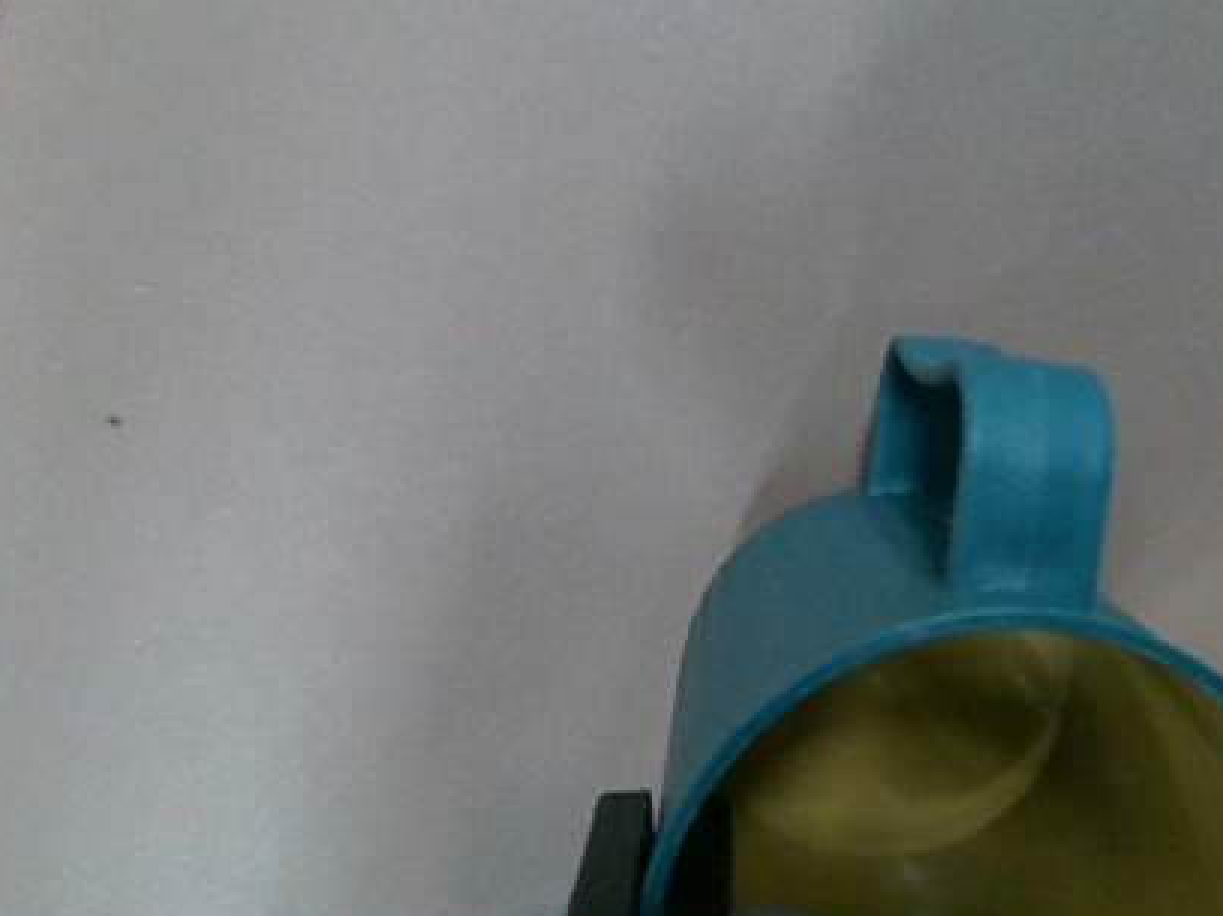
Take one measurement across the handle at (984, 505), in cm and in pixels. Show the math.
Physical size ≈ 2.6 cm
Edges: (970, 586), (1010, 358)
Apparent size = √((1010 − 970)² + (586 − 358)²) = 231 px
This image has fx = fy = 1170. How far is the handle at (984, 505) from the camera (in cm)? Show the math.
Depth = focal length × physical size / apparent size = 1170 × 2.6 / 231 = 13.2 cm
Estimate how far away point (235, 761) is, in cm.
25.1
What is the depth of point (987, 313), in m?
0.227
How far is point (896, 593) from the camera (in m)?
0.131
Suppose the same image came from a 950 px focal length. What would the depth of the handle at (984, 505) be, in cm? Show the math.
Depth = focal length × physical size / apparent size = 950 × 2.6 / 231 = 10.7 cm
